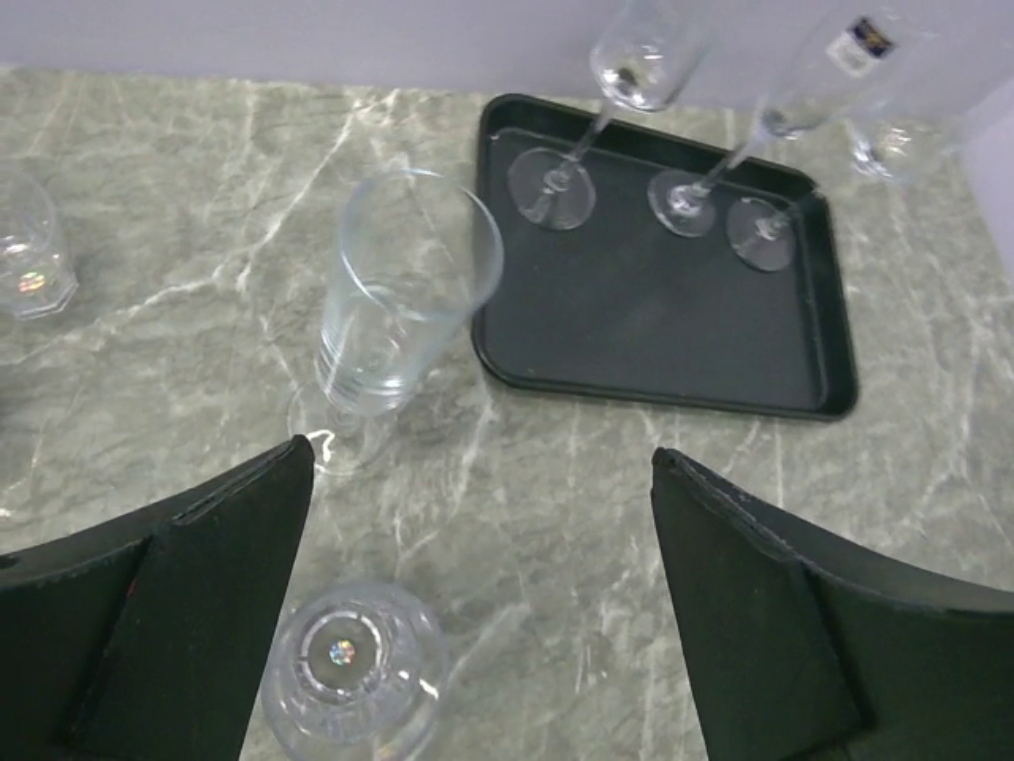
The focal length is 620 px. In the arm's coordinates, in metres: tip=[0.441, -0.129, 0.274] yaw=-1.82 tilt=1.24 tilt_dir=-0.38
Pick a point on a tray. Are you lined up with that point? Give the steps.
Tray: at (613, 308)
Spot straight below the gripper: (354, 543)
Error right in the picture ≈ 0.183 m
Error up in the picture ≈ 0.186 m
Picture right, in the arm's axes = (cos(yaw), sin(yaw)) = (cos(-1.82), sin(-1.82)) = (-0.247, -0.969)
Picture up, in the arm's axes = (-sin(yaw), cos(yaw)) = (0.969, -0.247)
Move = error right · picture right + error up · picture up = 0.183 · (-0.247, -0.969) + 0.186 · (0.969, -0.247) = (0.135, -0.223) m
Goal = tip + move = (0.441, -0.129) + (0.135, -0.223) = (0.576, -0.352) m
Length of the move = √(0.135² + (-0.223)²) = 0.261 m
Lined up (within 0.02 m)? 0.261 ≥ 0.02, so no
